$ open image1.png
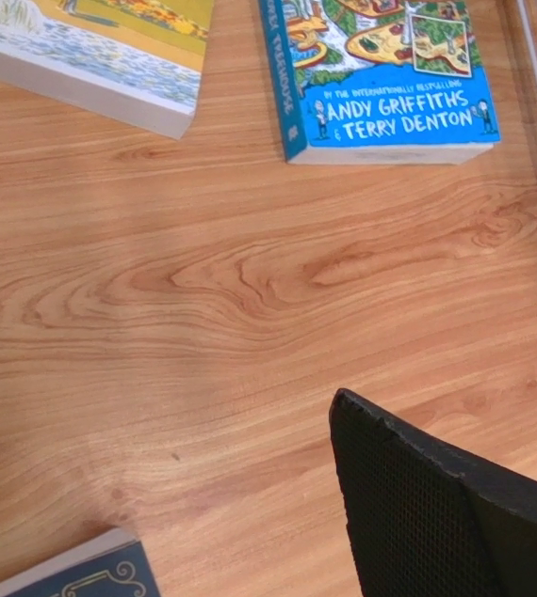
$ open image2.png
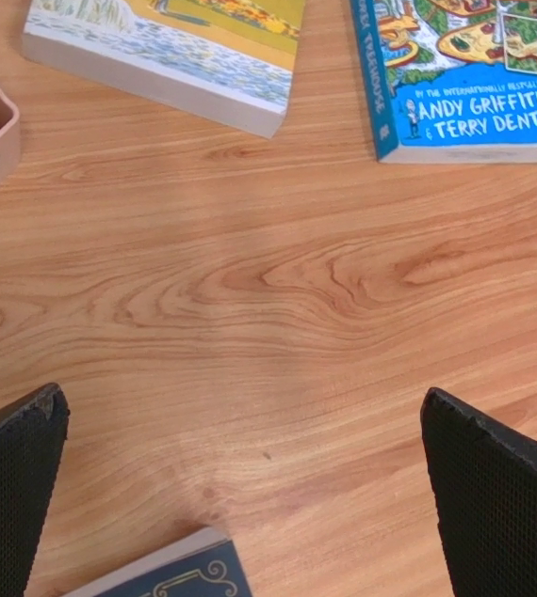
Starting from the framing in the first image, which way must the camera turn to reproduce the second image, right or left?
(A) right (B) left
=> (B)
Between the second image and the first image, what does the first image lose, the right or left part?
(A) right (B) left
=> (B)
